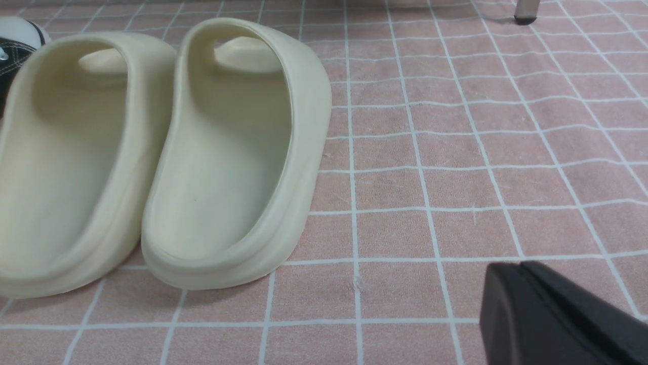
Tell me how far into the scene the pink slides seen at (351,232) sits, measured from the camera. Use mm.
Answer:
I'd need a view that shows the pink slides, and this one doesn't.
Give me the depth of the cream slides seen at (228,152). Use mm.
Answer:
About 321 millimeters.
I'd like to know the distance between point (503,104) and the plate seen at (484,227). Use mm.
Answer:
The camera can't see the plate from here.
